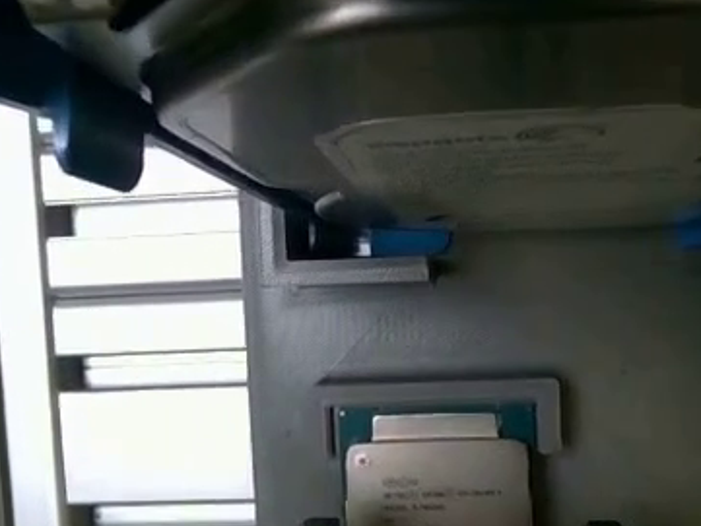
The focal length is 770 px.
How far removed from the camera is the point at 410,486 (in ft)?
0.557

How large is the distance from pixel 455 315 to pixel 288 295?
0.041m

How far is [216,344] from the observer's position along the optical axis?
0.197 metres

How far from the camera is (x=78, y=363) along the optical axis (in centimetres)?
20.5

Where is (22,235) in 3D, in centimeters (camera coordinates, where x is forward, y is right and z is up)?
(20.6, -8.5, 0.7)

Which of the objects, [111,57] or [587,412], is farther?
[587,412]

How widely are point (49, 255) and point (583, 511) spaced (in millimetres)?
151

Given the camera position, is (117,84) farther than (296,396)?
No

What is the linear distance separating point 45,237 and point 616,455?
0.156 meters

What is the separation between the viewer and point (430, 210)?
13.0cm

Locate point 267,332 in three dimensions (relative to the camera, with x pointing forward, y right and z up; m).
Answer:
(0.189, -0.020, -0.017)

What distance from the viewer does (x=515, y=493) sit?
16.7 cm

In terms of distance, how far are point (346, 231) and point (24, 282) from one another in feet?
0.305

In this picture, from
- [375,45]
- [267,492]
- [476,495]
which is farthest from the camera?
[267,492]

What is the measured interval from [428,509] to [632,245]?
0.256 feet

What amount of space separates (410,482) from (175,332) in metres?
0.073

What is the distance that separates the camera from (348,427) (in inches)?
6.90

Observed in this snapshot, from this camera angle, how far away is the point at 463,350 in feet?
0.598

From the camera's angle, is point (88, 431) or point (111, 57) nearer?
point (111, 57)

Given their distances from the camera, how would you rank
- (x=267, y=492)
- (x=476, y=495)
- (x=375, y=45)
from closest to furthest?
(x=375, y=45)
(x=476, y=495)
(x=267, y=492)

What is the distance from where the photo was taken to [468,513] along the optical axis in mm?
168

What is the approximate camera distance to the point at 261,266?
0.621 ft

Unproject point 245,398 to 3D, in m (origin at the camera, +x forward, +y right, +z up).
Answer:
(0.196, -0.027, -0.035)
